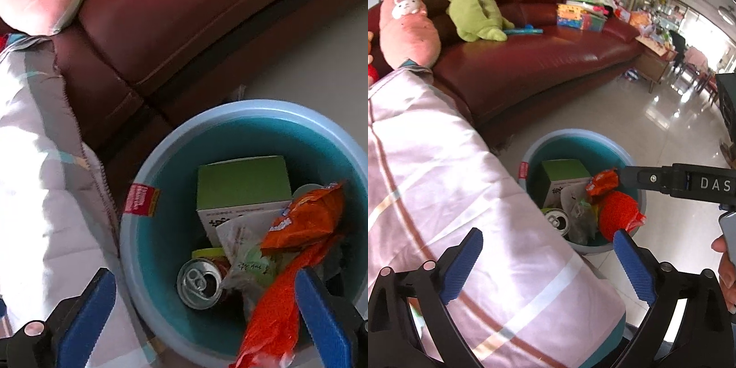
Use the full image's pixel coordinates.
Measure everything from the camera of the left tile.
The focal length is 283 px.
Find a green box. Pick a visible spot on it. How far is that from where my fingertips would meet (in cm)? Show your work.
Where the fingertips would meet: pixel (208, 276), depth ≈ 12.9 cm
Green box: pixel (242, 181), depth ≈ 28.9 cm
Ahead = object depth − fingertip depth = 28.9 − 12.9 = 16.0 cm
Right of the fingertips ≈ 3.7 cm
Down from the fingertips ≈ -5.5 cm
Distance = √(ahead² + right² + down²) = √(16.0² + 3.7² + (-5.5)²) = 17.3 cm
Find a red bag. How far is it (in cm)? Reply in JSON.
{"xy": [270, 325], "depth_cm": 15.3}
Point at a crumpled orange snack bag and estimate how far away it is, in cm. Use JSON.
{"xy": [307, 220], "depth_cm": 23.4}
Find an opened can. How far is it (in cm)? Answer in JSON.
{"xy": [199, 282], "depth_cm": 28.5}
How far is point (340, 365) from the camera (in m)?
0.07
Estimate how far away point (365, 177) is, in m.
0.19
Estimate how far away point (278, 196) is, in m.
0.27
